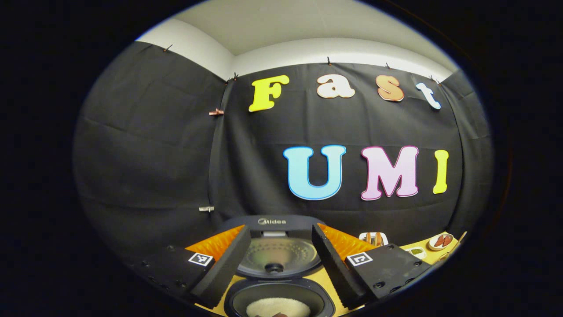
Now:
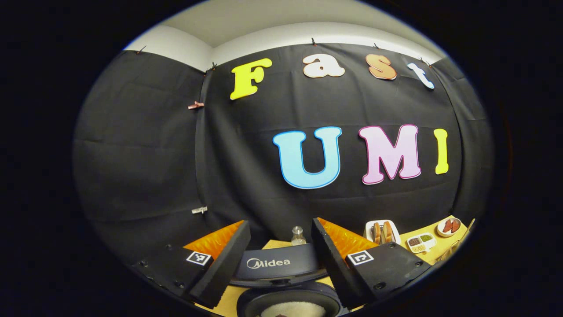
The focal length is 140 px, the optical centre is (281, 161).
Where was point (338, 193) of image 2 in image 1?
[338, 206]
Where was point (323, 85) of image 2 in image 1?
[333, 105]
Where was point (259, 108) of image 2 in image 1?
[274, 121]
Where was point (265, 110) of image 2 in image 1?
[278, 124]
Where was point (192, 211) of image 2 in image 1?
[200, 209]
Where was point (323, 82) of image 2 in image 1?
[333, 102]
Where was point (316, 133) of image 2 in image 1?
[323, 150]
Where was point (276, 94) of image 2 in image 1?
[290, 111]
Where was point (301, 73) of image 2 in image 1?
[315, 93]
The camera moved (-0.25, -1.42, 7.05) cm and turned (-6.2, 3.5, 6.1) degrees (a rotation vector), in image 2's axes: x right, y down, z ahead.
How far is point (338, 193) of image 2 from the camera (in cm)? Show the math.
In image 1: (338, 206)
Lens distortion: too large to triangulate
Depth by eye ~ 58.5 cm
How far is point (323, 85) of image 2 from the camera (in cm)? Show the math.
In image 1: (333, 105)
Lens distortion: too large to triangulate
Depth by eye ~ 63.1 cm
